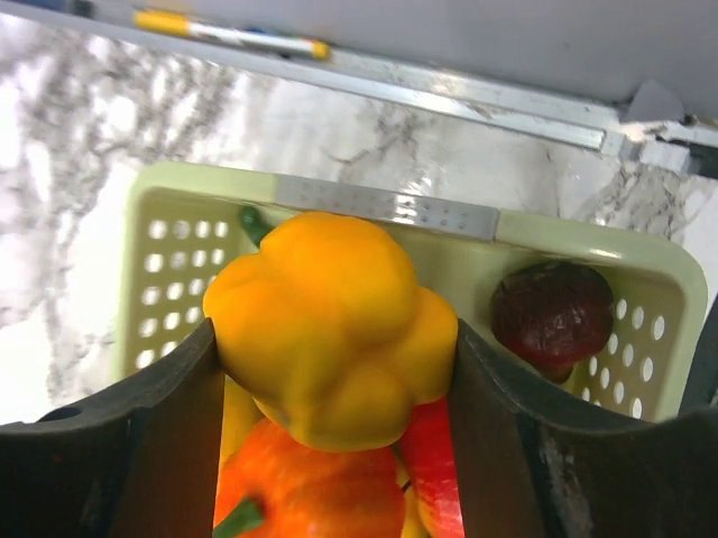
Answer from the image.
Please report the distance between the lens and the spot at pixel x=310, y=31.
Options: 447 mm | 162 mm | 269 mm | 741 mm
269 mm
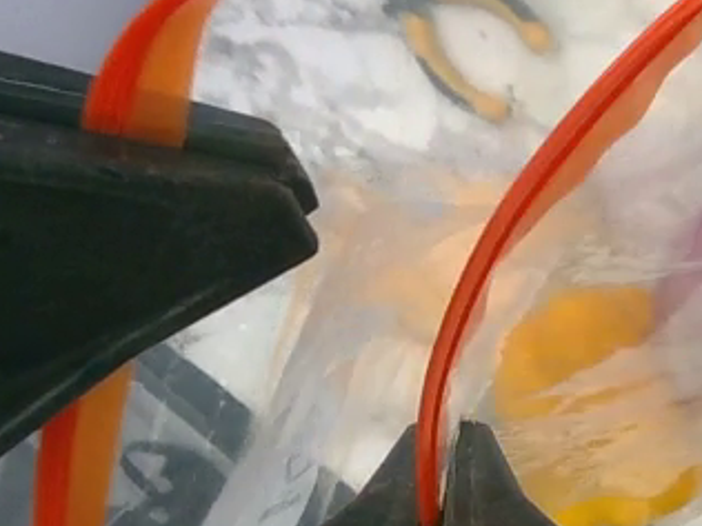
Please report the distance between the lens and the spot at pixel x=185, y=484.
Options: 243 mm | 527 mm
527 mm
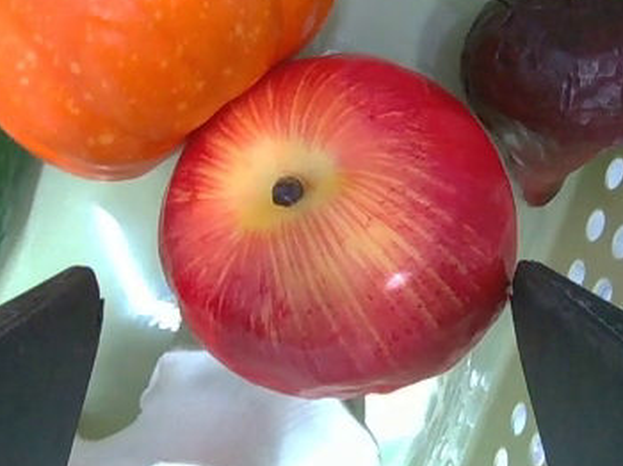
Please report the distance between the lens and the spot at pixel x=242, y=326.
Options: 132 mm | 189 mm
132 mm
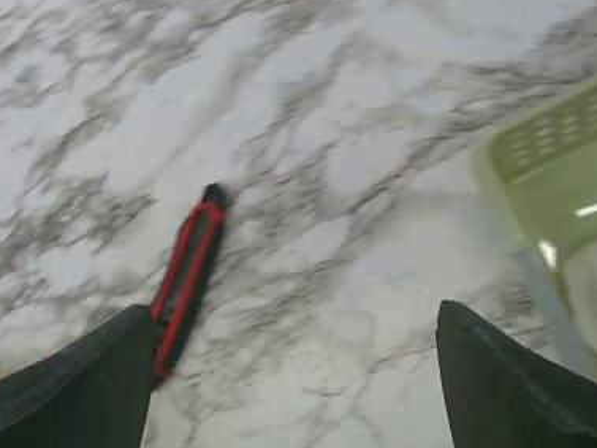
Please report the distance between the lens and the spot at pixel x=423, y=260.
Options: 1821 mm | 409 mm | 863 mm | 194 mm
409 mm
